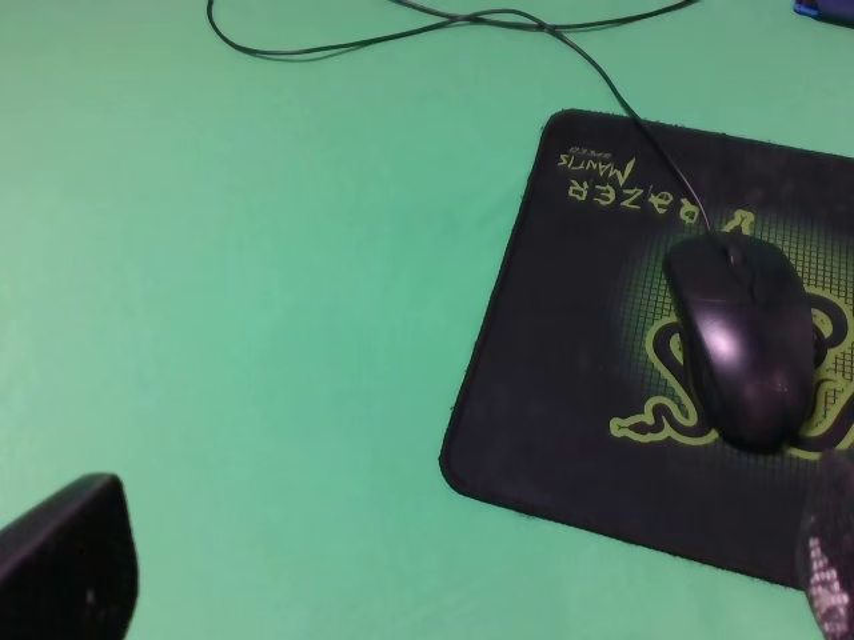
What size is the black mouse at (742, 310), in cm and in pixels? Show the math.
True span ≈ 10.9 cm
Opposite edges: (726, 233), (772, 451)
Apparent span = √((772 - 726)² + (451 - 233)²) = 223 px
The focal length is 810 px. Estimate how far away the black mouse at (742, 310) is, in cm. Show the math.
Depth = focal length × true span / apparent span = 810 × 10.9 / 223 = 39.6 cm
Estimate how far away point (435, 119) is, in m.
0.488
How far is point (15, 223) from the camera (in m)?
0.455
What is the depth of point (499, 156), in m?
0.471
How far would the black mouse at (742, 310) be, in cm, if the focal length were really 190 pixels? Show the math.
Depth = focal length × true span / apparent span = 190 × 10.9 / 223 = 9.3 cm
